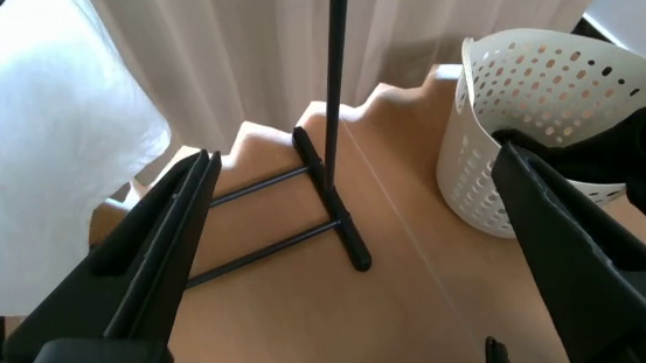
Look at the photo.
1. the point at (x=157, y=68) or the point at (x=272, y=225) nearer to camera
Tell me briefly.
The point at (x=157, y=68), it seems.
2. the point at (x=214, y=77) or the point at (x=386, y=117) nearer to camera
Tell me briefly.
The point at (x=214, y=77), it seems.
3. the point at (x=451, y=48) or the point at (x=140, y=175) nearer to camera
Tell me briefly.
The point at (x=140, y=175), it seems.
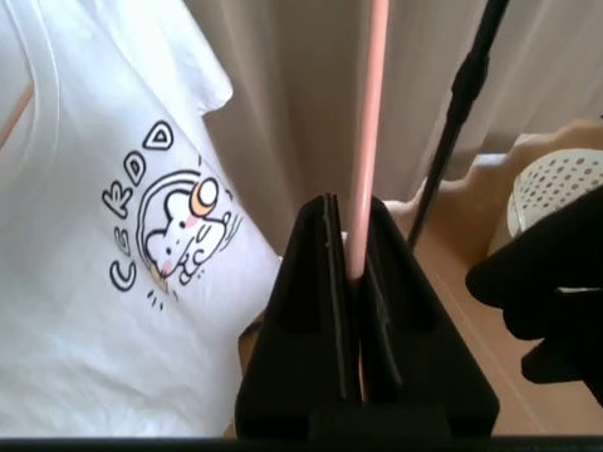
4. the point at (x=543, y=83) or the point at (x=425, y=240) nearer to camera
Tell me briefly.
The point at (x=543, y=83), it seems.
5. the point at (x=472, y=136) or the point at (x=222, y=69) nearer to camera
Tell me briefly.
The point at (x=222, y=69), it seems.
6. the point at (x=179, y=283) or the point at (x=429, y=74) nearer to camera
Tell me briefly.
The point at (x=179, y=283), it seems.
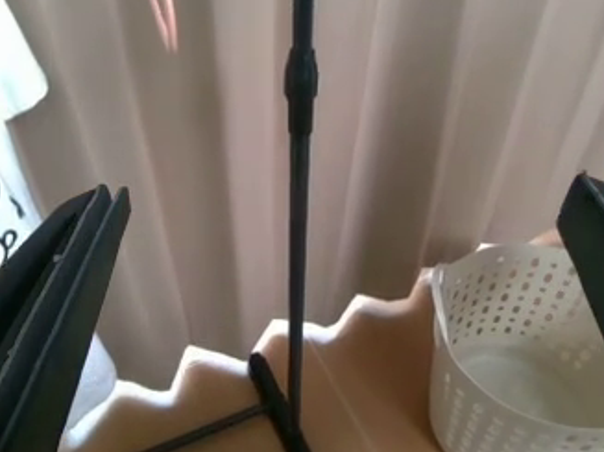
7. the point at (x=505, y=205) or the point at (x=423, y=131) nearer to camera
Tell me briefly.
The point at (x=423, y=131), it seems.
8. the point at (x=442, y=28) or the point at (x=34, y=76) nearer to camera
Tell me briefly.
The point at (x=34, y=76), it seems.
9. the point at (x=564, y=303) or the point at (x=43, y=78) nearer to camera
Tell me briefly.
The point at (x=43, y=78), it seems.
